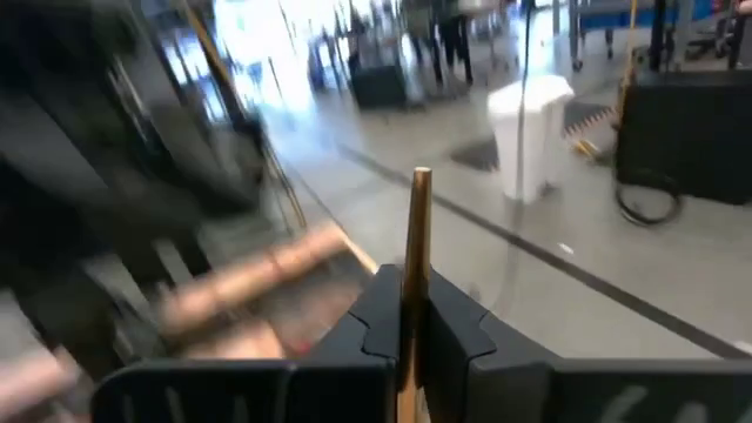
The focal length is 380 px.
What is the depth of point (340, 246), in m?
0.684
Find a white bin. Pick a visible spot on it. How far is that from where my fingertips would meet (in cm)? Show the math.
Where the fingertips would meet: pixel (410, 277), depth ≈ 10.9 cm
White bin: pixel (549, 93), depth ≈ 197.8 cm
Ahead = object depth - fingertip depth = 197.8 - 10.9 = 186.9 cm
Right of the fingertips ≈ 91.1 cm
Down from the fingertips ≈ -64.4 cm
Total distance = √(ahead² + right² + down²) = √(186.9² + 91.1² + (-64.4)²) = 217.7 cm
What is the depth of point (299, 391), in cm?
3.5
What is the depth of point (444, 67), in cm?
465.5
